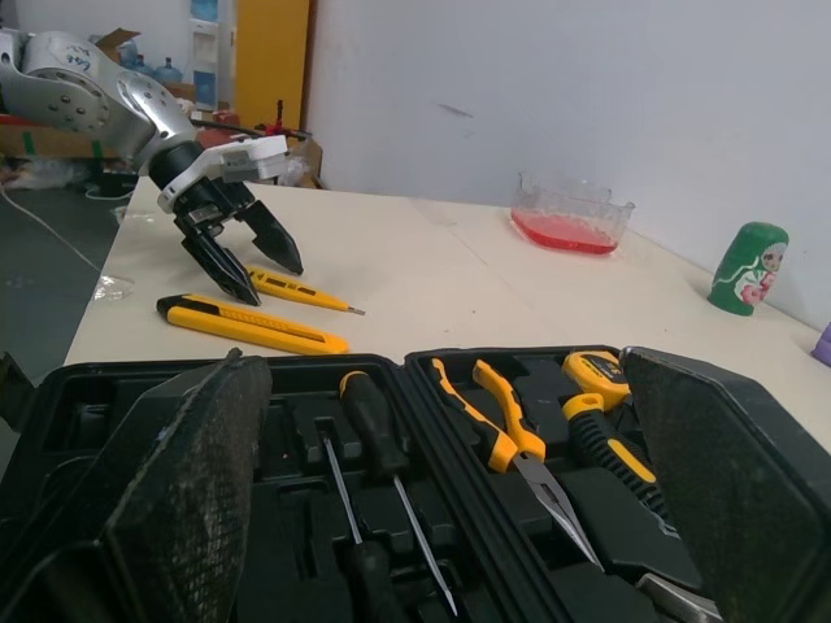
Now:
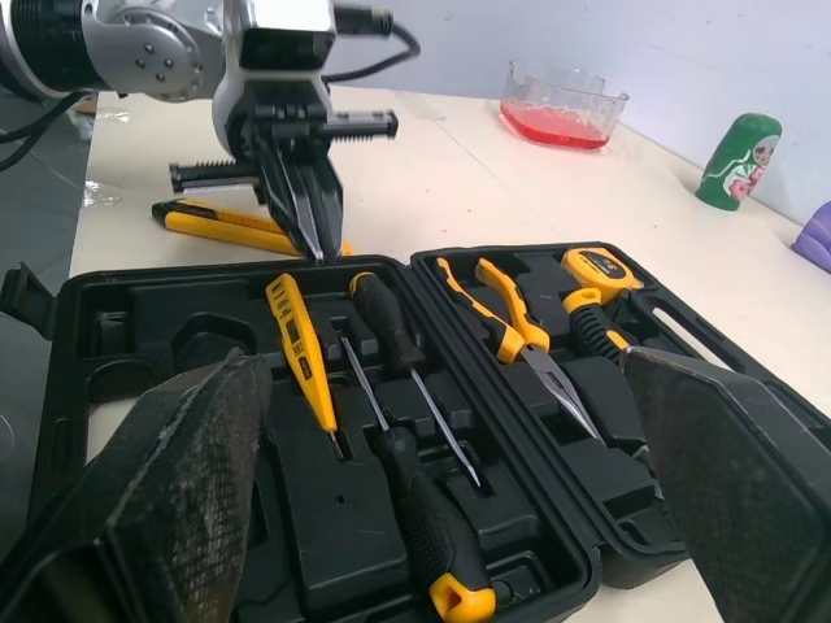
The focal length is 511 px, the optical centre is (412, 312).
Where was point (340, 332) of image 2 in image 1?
[323, 434]
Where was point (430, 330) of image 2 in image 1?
[417, 433]
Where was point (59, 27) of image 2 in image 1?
moved
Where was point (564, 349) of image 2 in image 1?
[561, 459]
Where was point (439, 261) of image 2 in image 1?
[434, 362]
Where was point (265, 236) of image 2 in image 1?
[265, 333]
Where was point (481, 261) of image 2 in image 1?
[478, 363]
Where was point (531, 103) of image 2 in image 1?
[540, 210]
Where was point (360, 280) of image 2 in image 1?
[350, 379]
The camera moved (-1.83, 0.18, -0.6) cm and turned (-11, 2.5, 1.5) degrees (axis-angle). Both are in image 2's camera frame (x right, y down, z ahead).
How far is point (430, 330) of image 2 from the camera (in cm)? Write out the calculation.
Same point in image 1: (417, 433)
Lens distortion: small
Without the rotation = (417, 433) rotated by (11, -2.5, -1.5) degrees = (397, 333)
Parallax in x = 397 - 430 = -33 px
Pixels from centre = 397 - 412 = -15 px
Depth = (focal length · move right - pixels from centre · move ahead) / parallax = (511 · (-1.83) - (-15) · (-0.6)) / (-33) = (-935.13 - 9) / (-33) = -944.13 / (-33) = 28.6 cm
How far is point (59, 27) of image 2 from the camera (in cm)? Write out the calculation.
Same point in image 1: it moved, so can't triangulate
Depth ≈ 28.1 cm
